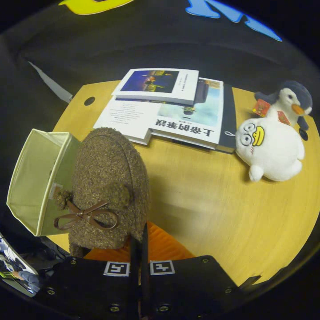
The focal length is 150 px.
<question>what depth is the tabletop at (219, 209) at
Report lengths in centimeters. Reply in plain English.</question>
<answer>In camera coordinates, the tabletop at (219, 209) has a depth of 31.8 cm.</answer>
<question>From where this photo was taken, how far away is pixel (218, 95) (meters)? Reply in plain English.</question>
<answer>The camera sees pixel (218, 95) at a depth of 0.351 m.</answer>
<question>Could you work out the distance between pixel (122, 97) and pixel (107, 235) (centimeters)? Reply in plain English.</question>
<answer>A straight line from pixel (122, 97) to pixel (107, 235) would be 42.0 cm long.</answer>
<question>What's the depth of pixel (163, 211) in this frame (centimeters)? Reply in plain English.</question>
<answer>The z-distance from the camera to pixel (163, 211) is 34.3 cm.</answer>
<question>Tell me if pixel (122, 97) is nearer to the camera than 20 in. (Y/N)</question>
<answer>Y</answer>
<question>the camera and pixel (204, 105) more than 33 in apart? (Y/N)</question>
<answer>N</answer>
